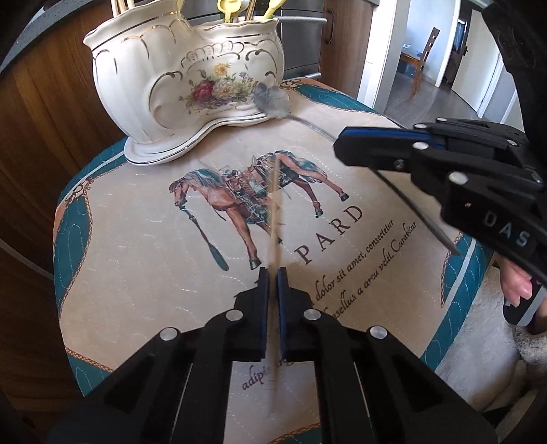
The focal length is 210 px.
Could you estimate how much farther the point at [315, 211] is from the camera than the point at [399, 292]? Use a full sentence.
How much farther the point at [315, 211] is than the point at [399, 292] from the camera: 34mm.

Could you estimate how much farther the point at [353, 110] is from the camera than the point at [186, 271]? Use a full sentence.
How much farther the point at [353, 110] is than the point at [186, 271] from the camera: 98mm.

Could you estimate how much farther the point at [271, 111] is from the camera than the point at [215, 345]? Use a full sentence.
How much farther the point at [271, 111] is than the point at [215, 345] from the camera: 123mm.

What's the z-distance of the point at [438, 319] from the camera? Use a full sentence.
The depth of the point at [438, 319] is 104mm.

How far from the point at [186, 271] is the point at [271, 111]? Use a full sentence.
Going straight from the point at [271, 111] to the point at [186, 271] covers 162mm.

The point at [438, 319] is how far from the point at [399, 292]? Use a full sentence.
The distance separating the point at [399, 292] and the point at [438, 319] is roughly 43mm.

